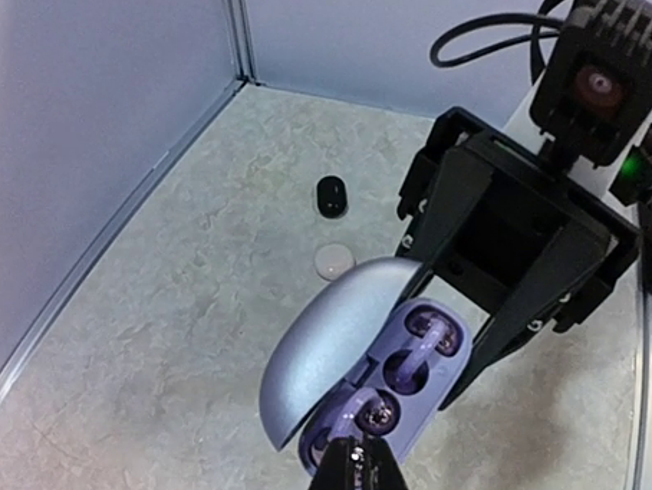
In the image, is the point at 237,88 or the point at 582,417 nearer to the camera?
the point at 582,417

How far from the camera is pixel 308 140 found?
2.514 feet

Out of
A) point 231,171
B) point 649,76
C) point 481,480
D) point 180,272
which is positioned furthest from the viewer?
point 231,171

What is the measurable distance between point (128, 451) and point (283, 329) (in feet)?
0.743

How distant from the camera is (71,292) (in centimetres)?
61.6

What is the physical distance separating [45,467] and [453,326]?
0.528 m

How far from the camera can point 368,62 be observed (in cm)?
82.0

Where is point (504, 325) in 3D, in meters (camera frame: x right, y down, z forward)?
(0.057, 0.027, 0.149)

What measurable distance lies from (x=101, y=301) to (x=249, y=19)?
0.579 m

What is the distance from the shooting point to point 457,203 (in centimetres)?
16.7

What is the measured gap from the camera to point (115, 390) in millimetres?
516

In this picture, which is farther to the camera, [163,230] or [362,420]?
[163,230]

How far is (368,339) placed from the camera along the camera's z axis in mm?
122

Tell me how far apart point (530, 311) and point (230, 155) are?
0.659 meters

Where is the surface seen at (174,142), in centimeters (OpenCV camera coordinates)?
(-25.8, -16.9, 79.0)

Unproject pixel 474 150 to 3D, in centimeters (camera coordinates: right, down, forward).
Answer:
(5.6, -3.6, 17.7)

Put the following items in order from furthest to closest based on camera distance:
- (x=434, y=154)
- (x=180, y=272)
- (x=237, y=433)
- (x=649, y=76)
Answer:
(x=180, y=272) → (x=237, y=433) → (x=434, y=154) → (x=649, y=76)

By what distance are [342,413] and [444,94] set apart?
30.54 inches

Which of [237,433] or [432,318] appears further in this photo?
[237,433]

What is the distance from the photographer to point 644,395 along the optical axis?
0.461 m

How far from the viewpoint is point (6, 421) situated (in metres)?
0.487

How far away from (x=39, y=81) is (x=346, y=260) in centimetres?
44.1

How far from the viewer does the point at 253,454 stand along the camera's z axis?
0.469m
